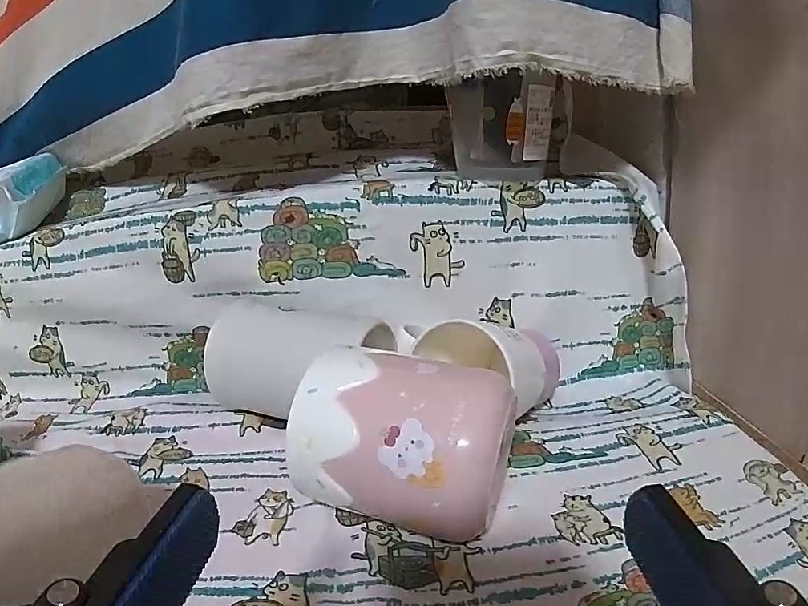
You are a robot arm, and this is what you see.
If a finger tracing straight across the picture must touch the pink-and-white cup at pixel <397, 439> before the white cup at pixel <523, 356>, does it start from the left or right?
Answer:
left
Sweeping your gaze from the left side of the picture, which of the white cup at pixel <523, 356> or the pink-and-white cup at pixel <397, 439> would you notice earlier?
Answer:
the pink-and-white cup
Flicking between left and right images of a stereo camera here, which would appear to jump more: the white cup at pixel <523, 356> or the pink-and-white cup at pixel <397, 439>?
Answer:
the pink-and-white cup
